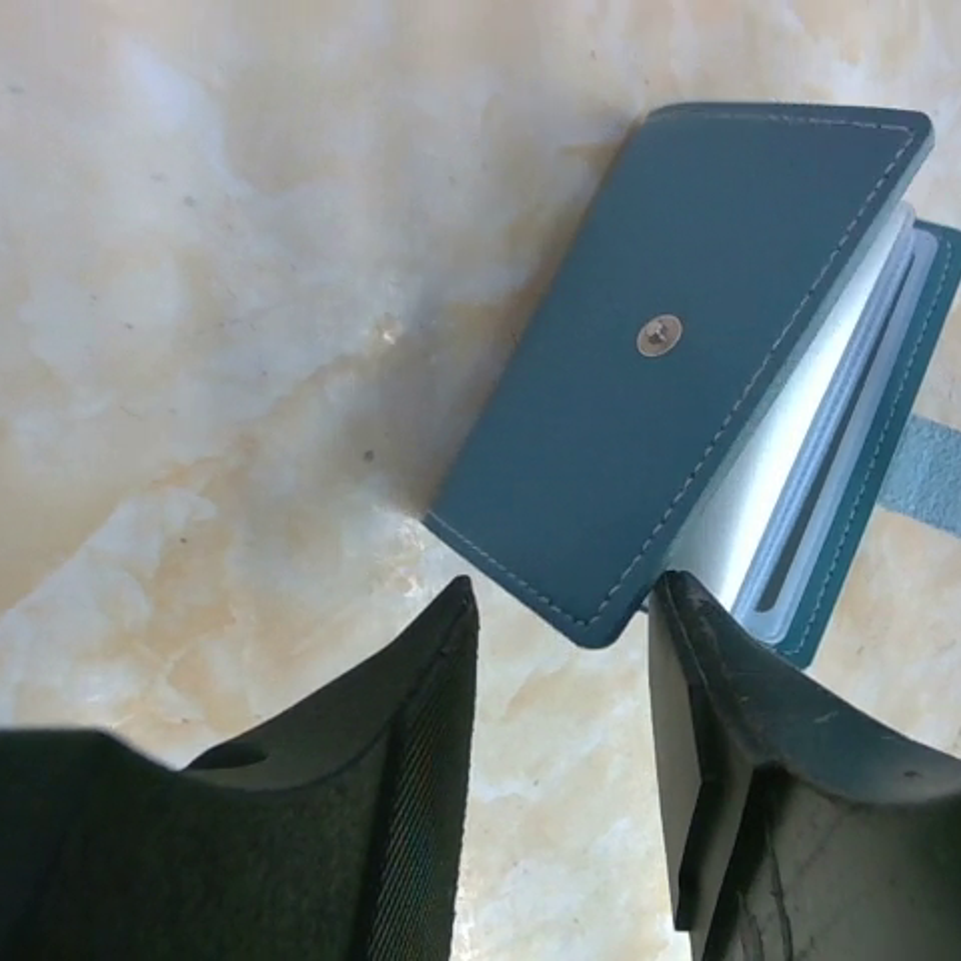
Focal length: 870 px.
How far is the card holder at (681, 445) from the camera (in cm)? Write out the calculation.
True size ≈ 10.6 cm
Opposite edges: (593, 645), (824, 106)
Apparent size = √((824 - 593)² + (645 - 106)²) = 586 px
Depth = focal length × true size / apparent size = 870 × 10.6 / 586 = 15.7 cm
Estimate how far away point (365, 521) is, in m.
0.18
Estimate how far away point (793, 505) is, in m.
0.17
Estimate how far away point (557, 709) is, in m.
0.22
